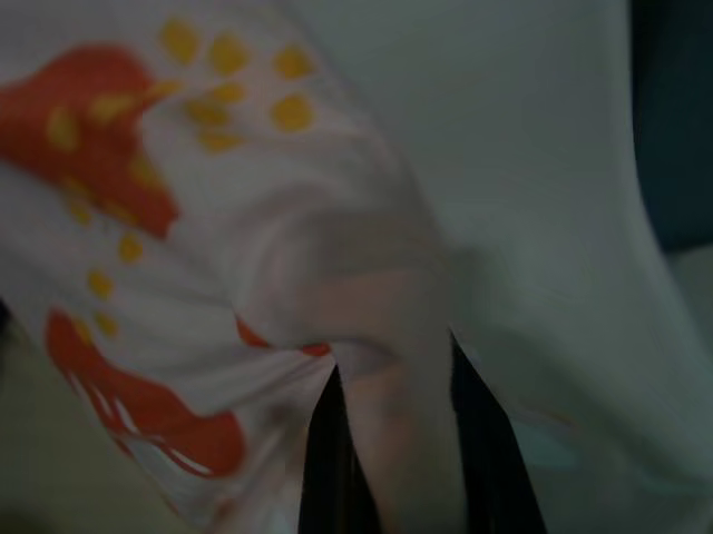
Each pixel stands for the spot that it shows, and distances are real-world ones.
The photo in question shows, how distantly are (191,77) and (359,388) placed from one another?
102 mm

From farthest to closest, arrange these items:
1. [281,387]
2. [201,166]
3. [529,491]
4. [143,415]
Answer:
[143,415]
[281,387]
[201,166]
[529,491]

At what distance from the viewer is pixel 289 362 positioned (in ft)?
0.44

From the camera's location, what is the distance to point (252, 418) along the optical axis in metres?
0.15

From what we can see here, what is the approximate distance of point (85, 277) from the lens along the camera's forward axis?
0.530 feet

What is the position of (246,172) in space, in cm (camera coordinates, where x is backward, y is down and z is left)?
(-10.4, -2.1, 2.5)

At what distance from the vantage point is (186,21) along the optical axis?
128 mm

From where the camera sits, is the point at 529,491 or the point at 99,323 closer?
the point at 529,491

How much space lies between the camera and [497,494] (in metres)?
0.06

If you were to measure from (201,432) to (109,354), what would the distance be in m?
0.04

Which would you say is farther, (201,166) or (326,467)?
(201,166)

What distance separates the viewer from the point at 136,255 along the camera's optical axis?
14.5 cm

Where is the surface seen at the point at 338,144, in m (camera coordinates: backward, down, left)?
(-0.111, -0.029, 0.004)

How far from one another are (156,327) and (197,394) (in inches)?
1.04

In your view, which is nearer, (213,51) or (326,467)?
(326,467)

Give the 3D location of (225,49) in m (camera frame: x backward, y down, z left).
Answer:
(-0.127, -0.060, 0.036)

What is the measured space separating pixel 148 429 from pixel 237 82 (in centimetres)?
13.2

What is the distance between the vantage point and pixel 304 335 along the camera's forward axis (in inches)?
2.93

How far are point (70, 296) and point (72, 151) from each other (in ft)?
0.20

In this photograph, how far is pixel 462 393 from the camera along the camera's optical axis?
7.1 cm

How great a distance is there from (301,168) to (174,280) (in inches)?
2.49

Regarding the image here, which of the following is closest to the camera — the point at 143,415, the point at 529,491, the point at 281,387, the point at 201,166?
the point at 529,491

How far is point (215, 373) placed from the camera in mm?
147
